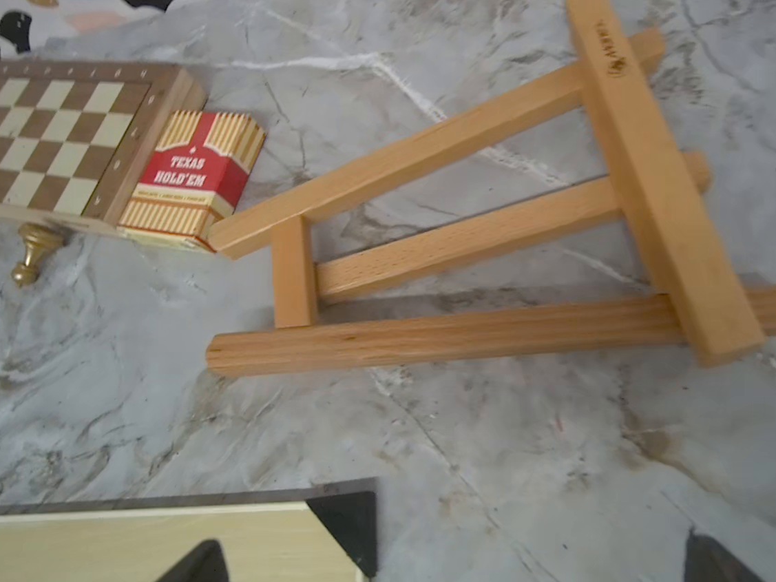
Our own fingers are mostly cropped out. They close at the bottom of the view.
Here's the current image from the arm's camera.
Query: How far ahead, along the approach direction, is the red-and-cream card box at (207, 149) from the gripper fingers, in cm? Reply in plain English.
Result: For the fingertips to be even with the red-and-cream card box at (207, 149), the arm must advance 25.4 cm.
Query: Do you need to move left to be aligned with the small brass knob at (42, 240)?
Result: yep
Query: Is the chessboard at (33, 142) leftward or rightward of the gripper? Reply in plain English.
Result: Relative to my fingers, the chessboard at (33, 142) is on my left.
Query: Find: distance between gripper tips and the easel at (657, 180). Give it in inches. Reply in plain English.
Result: The Euclidean distance from the gripper fingertips to the easel at (657, 180) is 6.6 in.
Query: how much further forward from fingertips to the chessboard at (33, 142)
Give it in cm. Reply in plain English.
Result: The fingertips would draw even with the chessboard at (33, 142) after a forward move of 28.2 cm.
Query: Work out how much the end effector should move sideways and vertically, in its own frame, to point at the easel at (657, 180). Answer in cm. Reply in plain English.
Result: In the gripper's frame, pointing the fingers straight at the easel at (657, 180) calls for a shift of 8.5 cm right and 4.2 cm up.
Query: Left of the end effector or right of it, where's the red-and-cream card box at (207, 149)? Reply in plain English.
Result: To line up with the red-and-cream card box at (207, 149), the gripper must shift left.
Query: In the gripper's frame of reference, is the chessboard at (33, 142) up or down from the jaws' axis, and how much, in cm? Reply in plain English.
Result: The up/down offset of the chessboard at (33, 142) from the tool axis, in the end effector's frame, is 3.3 cm up.
